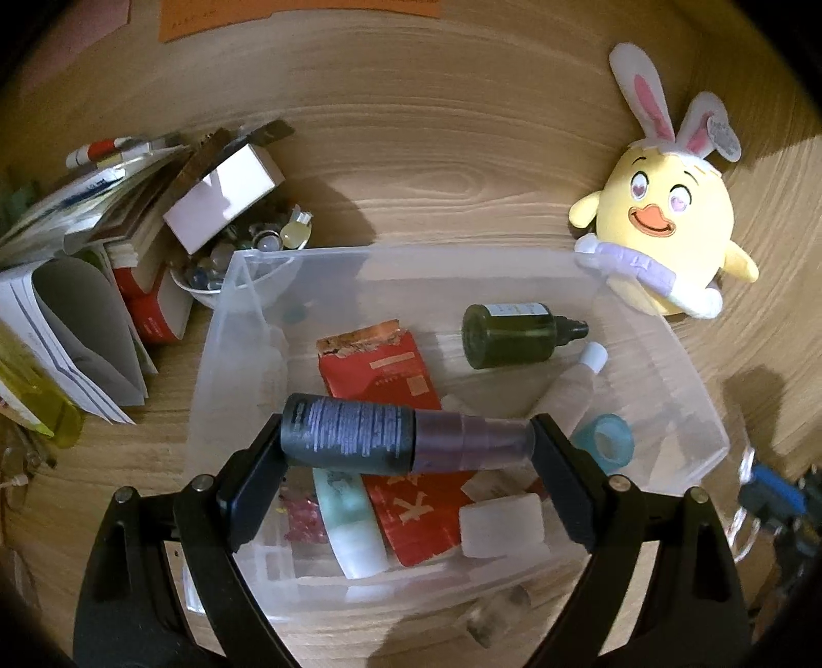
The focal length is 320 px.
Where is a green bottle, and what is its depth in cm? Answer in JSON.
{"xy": [514, 334], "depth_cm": 18.1}
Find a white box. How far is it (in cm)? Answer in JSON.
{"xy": [226, 201], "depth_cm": 15.2}
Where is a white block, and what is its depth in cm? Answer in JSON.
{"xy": [501, 524], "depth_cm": 11.3}
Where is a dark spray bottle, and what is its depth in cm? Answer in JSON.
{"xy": [355, 434], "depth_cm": 9.3}
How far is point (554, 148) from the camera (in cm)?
24.9
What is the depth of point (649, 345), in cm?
17.1
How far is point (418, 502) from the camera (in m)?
0.141
